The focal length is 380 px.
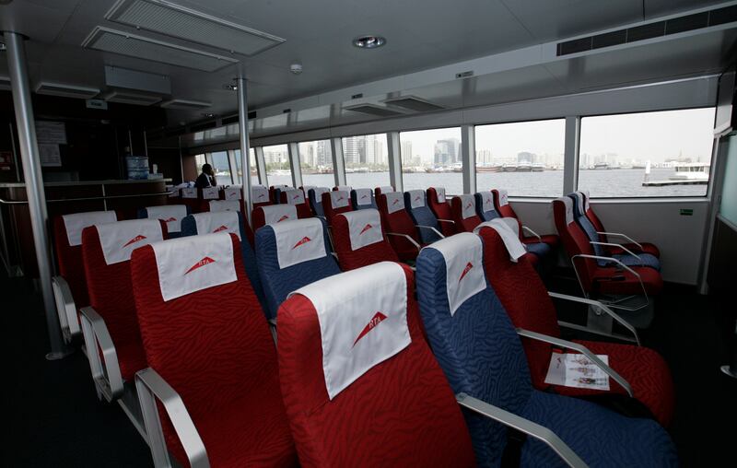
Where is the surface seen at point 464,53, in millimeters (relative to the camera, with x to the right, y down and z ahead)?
(947, -1772, 3723)

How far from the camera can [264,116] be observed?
6.41 m

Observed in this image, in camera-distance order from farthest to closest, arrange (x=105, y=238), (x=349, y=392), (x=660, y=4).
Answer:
(x=660, y=4) → (x=105, y=238) → (x=349, y=392)

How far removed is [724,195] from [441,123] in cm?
365

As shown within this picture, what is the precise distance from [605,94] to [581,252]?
2742 mm

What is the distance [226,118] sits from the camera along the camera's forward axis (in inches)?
291

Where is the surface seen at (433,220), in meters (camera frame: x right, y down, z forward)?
(0.80, -0.16, 4.67)

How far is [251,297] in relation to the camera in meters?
1.60

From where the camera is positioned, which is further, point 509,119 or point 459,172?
point 459,172

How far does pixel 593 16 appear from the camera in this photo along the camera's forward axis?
282cm

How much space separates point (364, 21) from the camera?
2861 millimetres

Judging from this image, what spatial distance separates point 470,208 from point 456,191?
2377mm

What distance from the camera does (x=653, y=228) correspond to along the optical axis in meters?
4.44

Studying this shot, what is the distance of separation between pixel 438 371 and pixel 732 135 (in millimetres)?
4287

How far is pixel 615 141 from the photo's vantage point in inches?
197

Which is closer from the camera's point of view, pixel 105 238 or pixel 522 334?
pixel 522 334

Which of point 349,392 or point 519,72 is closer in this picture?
point 349,392

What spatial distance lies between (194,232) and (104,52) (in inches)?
102

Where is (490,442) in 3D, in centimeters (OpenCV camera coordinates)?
(36, 62, 112)

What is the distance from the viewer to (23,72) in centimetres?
269

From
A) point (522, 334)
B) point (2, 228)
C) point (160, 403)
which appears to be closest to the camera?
point (160, 403)

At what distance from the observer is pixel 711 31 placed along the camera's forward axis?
2.62 m

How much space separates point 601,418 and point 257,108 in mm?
6455
